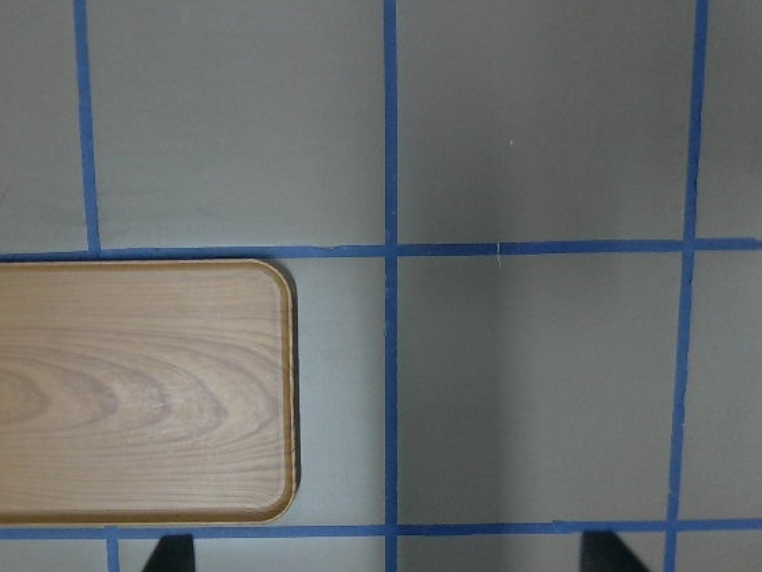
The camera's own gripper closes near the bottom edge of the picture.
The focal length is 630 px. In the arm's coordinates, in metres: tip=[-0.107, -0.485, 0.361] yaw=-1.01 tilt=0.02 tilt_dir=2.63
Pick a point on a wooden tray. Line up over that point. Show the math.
Wooden tray: pixel (100, 392)
Where the gripper would land: (356, 340)
Gap right in the image ~ -0.215 m
Gap up in the image ~ -0.042 m
Image right, in the arm's axes = (cos(yaw), sin(yaw)) = (cos(-1.01), sin(-1.01)) = (0.532, -0.847)
Image up, in the arm's axes = (-sin(yaw), cos(yaw)) = (0.847, 0.532)
Move = gap right * image right + gap up * image up = -0.215 * (0.532, -0.847) + (-0.042) * (0.847, 0.532) = (-0.150, 0.160) m
New position = tip + move = (-0.107, -0.485) + (-0.150, 0.160) = (-0.257, -0.325) m
Distance to move = sqrt((-0.150)**2 + 0.160**2) = 0.219 m
Lined up already (within 0.02 m)? 0.219 >= 0.02, so no
